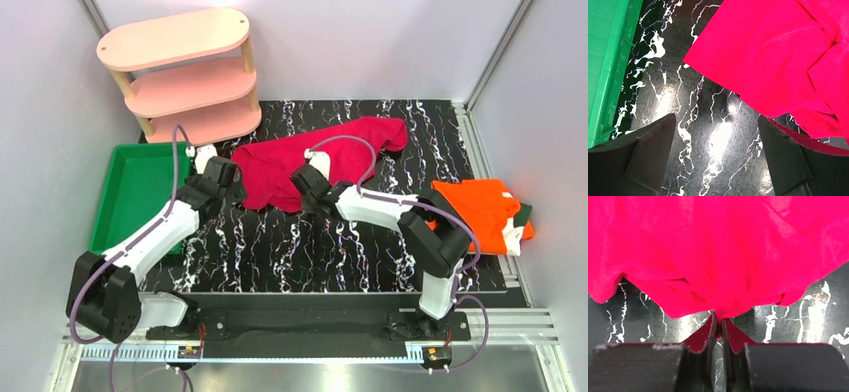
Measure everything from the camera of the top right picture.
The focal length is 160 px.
The vector from the red cloth at (767, 56) to the spot at (702, 96) has a length of 12.1 centimeters.
The vector from the spot at (646, 94) to the spot at (777, 37) has a length of 22.3 centimeters.
The vector from the spot at (841, 163) to the spot at (647, 71) has a length of 24.8 centimeters.
The vector from the spot at (709, 105) to the spot at (816, 84) has a length of 17.8 centimeters.
The camera's distance to the red cloth at (767, 56) comes out to 25.1 centimeters.
In camera coordinates, the spot at (709, 105) has a depth of 25.3 centimeters.
The distance between the lens and the spot at (777, 37) is 25.1 centimeters.
